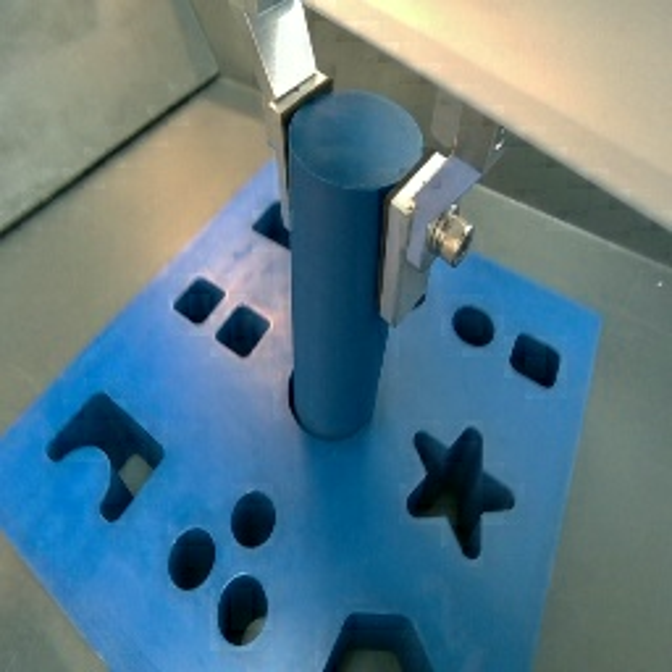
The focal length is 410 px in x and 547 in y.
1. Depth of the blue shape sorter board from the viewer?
Roughly 174 millimetres
